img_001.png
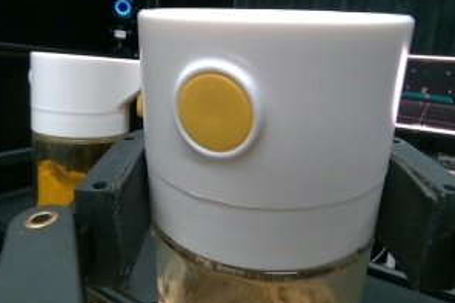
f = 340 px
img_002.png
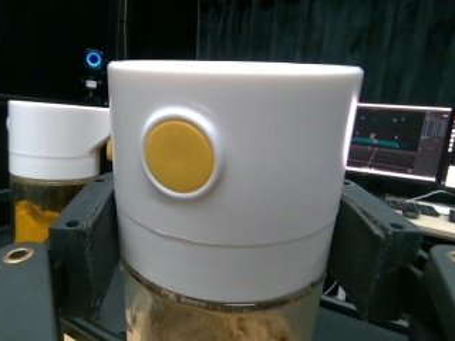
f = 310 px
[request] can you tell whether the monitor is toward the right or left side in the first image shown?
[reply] right
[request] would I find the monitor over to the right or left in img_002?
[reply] right
